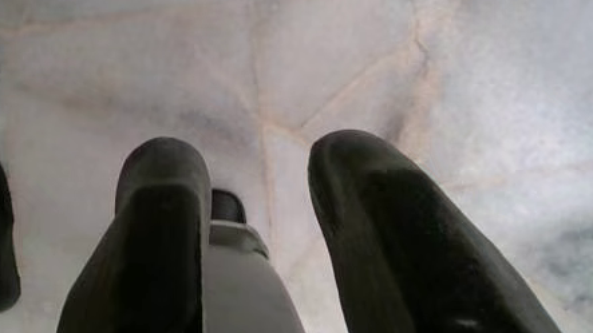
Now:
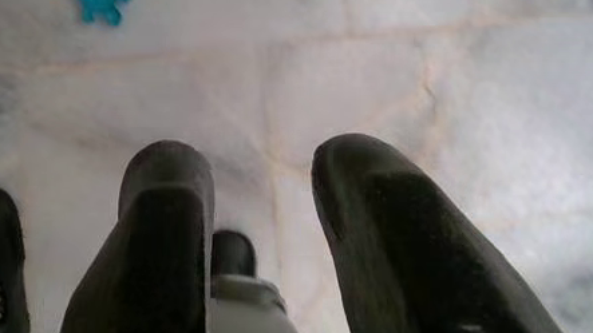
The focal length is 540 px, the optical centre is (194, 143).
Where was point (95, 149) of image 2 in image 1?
[82, 109]
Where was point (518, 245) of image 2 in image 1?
[509, 201]
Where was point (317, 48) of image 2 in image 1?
[307, 3]
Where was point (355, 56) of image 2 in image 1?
[345, 11]
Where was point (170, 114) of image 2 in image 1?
[157, 72]
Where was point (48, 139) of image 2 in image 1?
[34, 100]
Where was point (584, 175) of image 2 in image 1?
[577, 130]
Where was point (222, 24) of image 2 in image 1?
out of view
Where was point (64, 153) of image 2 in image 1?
[51, 114]
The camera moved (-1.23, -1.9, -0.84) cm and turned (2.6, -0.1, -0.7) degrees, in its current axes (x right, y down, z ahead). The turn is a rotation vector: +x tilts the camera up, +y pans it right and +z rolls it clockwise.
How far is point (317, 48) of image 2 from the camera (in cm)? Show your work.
In image 1: (307, 3)
Lens distortion: small
Corrected for the turn = (307, 3) rotated by (-2.6, 0.1, 0.7) degrees = (308, 30)
Disparity in y = 30 - 48 = -18 px
Pixels from centre = 30 - 143 = -113 px
Depth = (focal length * move down - pixels from centre * move ahead) / disparity = (540 * (-1.9) - (-113) * (-0.84)) / (-18) = (-1026 - 94.92) / (-18) = -1120.92 / (-18) = 62.3 cm
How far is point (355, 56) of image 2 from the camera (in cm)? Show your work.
In image 1: (345, 11)
Lens distortion: small
Corrected for the turn = (345, 11) rotated by (-2.6, 0.1, 0.7) degrees = (346, 38)
Disparity in y = 38 - 56 = -18 px
Pixels from centre = 38 - 143 = -105 px
Depth = (focal length * move down - pixels from centre * move ahead) / disparity = (540 * (-1.9) - (-105) * (-0.84)) / (-18) = (-1026 - 88.2) / (-18) = -1114.2 / (-18) = 61.9 cm
